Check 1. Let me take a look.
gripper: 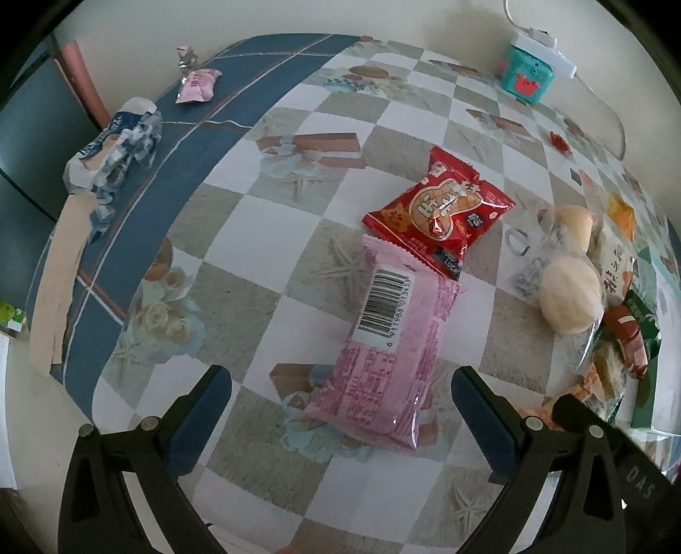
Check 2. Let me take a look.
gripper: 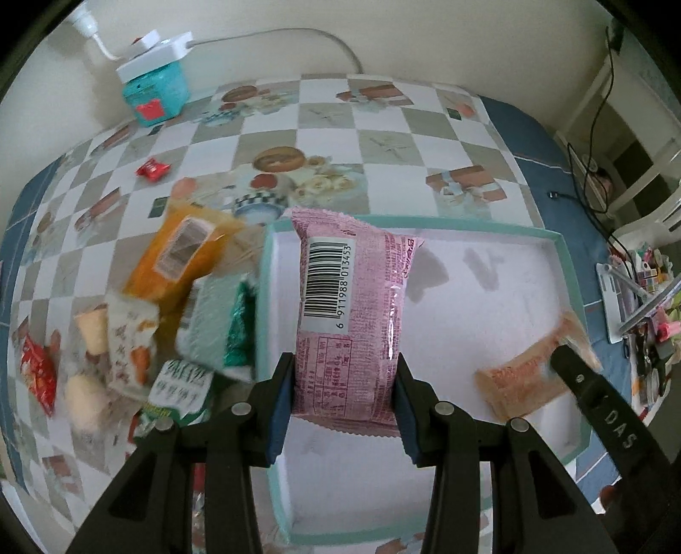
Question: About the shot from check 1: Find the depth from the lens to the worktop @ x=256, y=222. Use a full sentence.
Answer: In camera coordinates, the worktop @ x=256, y=222 has a depth of 17.7cm.

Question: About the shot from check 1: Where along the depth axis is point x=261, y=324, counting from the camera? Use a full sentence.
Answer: Point x=261, y=324 lies at roughly 15.4cm from the camera.

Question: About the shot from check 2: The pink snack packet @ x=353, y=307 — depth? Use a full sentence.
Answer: The pink snack packet @ x=353, y=307 is at a depth of 9.6cm.

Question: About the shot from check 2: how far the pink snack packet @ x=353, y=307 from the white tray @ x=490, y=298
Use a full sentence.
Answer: distance from the pink snack packet @ x=353, y=307 to the white tray @ x=490, y=298 is roughly 16.4cm

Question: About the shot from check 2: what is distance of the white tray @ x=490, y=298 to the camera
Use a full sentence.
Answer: From where the picture was taken, the white tray @ x=490, y=298 is about 20.2cm away.

